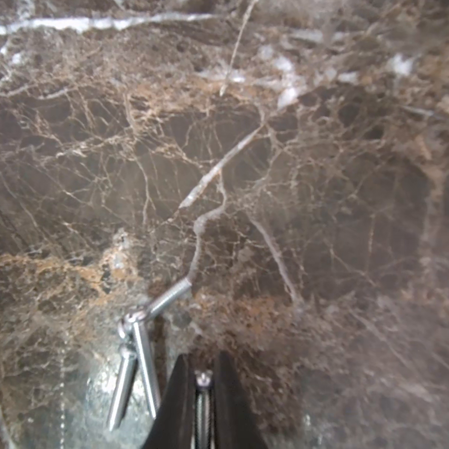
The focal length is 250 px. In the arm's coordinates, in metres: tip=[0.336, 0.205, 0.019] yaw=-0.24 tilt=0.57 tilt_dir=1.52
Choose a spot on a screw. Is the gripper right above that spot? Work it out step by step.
Screw: at (202, 378)
Going straight down, the gripper lands at: (201, 367)
Error right in the picture ≈ 0.001 m
Error up in the picture ≈ -0.004 m
Picture right, in the arm's axes = (cos(yaw), sin(yaw)) = (cos(-0.24), sin(-0.24)) = (0.971, -0.238)
Picture up, in the arm's axes = (-sin(yaw), cos(yaw)) = (0.238, 0.971)
Move = error right × picture right + error up × picture up = 0.001 × (0.971, -0.238) + (-0.004) × (0.238, 0.971) = (0.000, -0.004) m
Goal = tip + move = (0.336, 0.205) + (0.000, -0.004) = (0.336, 0.201) m
Distance to move = √(0.000² + (-0.004)²) = 0.004 m
Lined up (within 0.02 m)? 0.004 < 0.02, so yes
